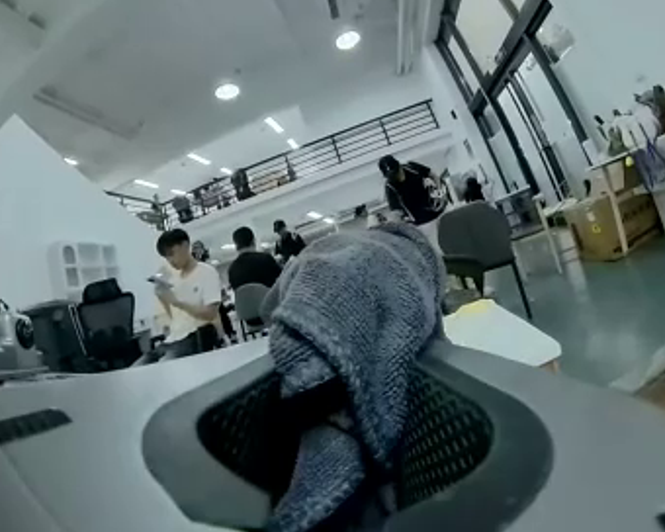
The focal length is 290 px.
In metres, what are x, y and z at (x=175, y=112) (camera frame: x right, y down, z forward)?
(-3.715, -3.332, 5.757)

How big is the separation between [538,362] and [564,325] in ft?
4.053

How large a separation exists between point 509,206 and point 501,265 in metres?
3.677

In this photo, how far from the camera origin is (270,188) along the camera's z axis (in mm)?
6462

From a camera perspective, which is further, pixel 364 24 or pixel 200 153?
pixel 200 153

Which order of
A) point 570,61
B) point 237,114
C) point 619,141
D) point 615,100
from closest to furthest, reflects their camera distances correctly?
point 619,141 → point 615,100 → point 570,61 → point 237,114

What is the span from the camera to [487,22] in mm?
3090

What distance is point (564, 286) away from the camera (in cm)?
182.2

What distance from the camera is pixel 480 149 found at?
4981 mm

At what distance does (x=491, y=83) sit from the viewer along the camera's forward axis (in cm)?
368.2

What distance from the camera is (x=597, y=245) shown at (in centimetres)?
181.0

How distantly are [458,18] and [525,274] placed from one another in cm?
470.7

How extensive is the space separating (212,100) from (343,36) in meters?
3.303

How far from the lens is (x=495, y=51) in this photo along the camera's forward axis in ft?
10.911

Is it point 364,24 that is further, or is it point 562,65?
point 364,24

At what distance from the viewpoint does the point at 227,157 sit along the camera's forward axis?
668.9 cm

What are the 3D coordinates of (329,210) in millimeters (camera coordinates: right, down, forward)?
(-75, -1221, 6443)

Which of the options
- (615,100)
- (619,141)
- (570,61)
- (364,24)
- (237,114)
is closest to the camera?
(619,141)

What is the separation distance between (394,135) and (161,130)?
5.640 m

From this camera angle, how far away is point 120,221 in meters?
4.379

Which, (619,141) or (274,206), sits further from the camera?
(274,206)

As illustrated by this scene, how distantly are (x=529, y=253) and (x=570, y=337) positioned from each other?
2.148 metres

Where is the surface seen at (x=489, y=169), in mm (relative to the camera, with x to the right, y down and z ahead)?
(3032, -1757, 4958)
